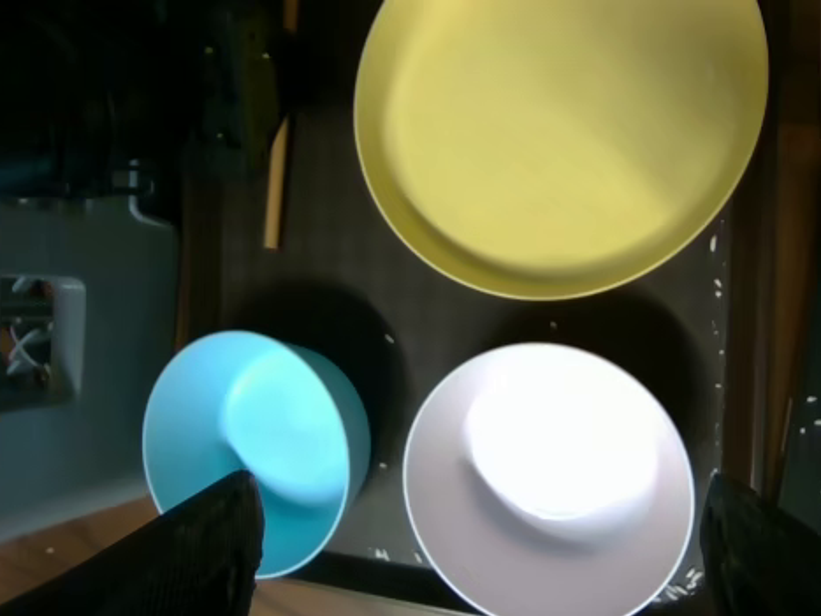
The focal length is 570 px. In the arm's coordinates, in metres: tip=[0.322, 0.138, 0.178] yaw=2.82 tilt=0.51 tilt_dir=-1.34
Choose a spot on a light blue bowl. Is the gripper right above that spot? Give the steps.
Light blue bowl: pixel (247, 388)
Where the gripper would land: (584, 391)
Error right in the image ≈ -0.186 m
Error up in the image ≈ -0.007 m
Image right, in the arm's axes = (cos(yaw), sin(yaw)) = (cos(2.82), sin(2.82)) = (-0.949, 0.316)
Image up, in the arm's axes = (-sin(yaw), cos(yaw)) = (-0.316, -0.949)
Move = error right × image right + error up × image up = -0.186 × (-0.949, 0.316) + (-0.007) × (-0.316, -0.949) = (0.179, -0.052) m
New position = tip + move = (0.322, 0.138) + (0.179, -0.052) = (0.501, 0.086) m
Distance to move = √(0.179² + (-0.052)²) = 0.186 m
Lined up (within 0.02 m)? 0.186 ≥ 0.02, so no
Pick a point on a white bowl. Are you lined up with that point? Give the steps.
White bowl: pixel (559, 557)
Where the gripper would land: (584, 391)
Error right in the image ≈ -0.009 m
Error up in the image ≈ -0.076 m
Image right, in the arm's axes = (cos(yaw), sin(yaw)) = (cos(2.82), sin(2.82)) = (-0.949, 0.316)
Image up, in the arm's axes = (-sin(yaw), cos(yaw)) = (-0.316, -0.949)
Move = error right × image right + error up × image up = -0.009 × (-0.949, 0.316) + (-0.076) × (-0.316, -0.949) = (0.033, 0.069) m
New position = tip + move = (0.322, 0.138) + (0.033, 0.069) = (0.355, 0.207) m
Distance to move = √(0.033² + 0.069²) = 0.076 m
Lined up (within 0.02 m)? 0.076 ≥ 0.02, so no
